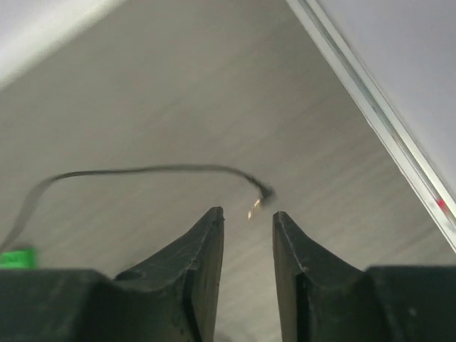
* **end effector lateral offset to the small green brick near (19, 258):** Left: 25.8 centimetres
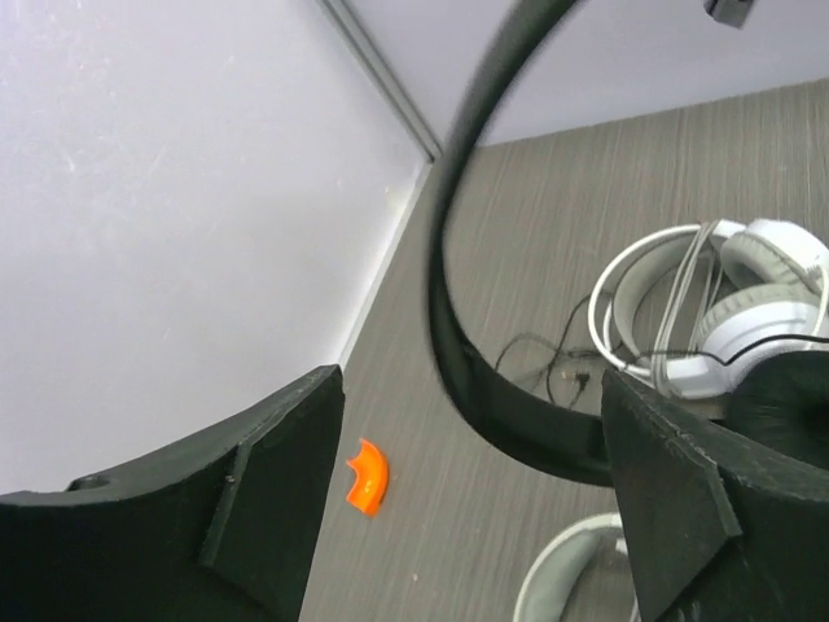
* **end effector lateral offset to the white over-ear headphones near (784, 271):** Right: 24.6 centimetres
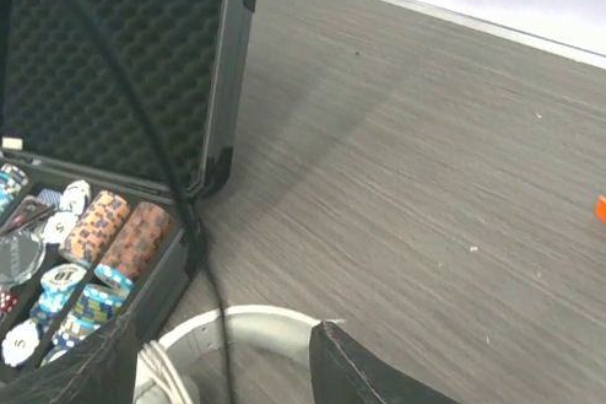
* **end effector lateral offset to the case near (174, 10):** Left: 4.7 centimetres
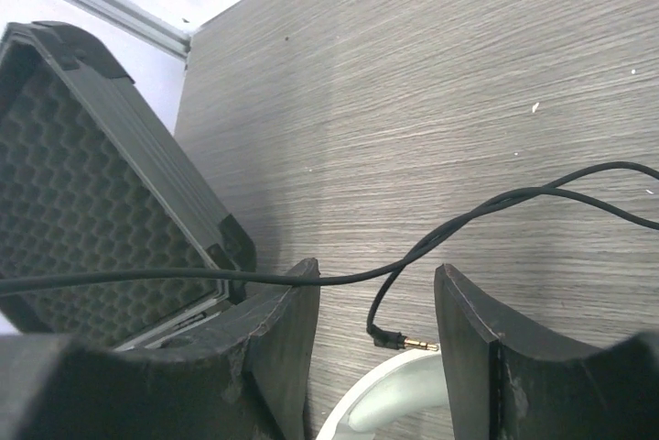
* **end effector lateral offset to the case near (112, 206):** Left: 21.3 centimetres
